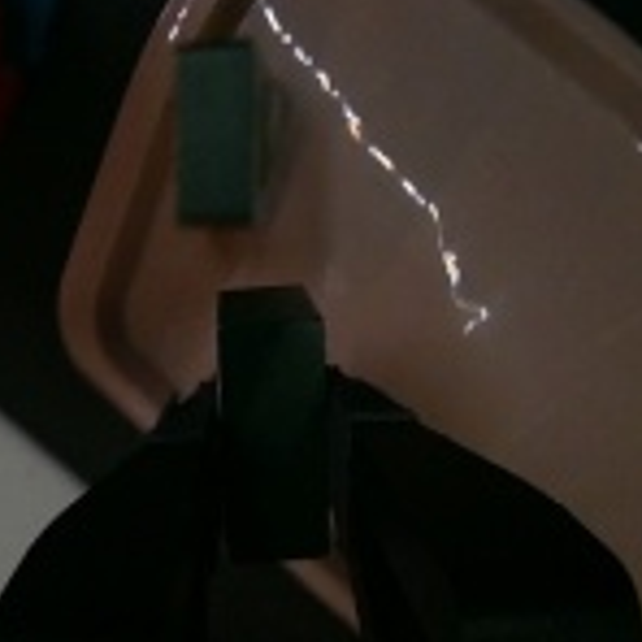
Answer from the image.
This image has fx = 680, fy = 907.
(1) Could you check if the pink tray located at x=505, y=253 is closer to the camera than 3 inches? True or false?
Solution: false
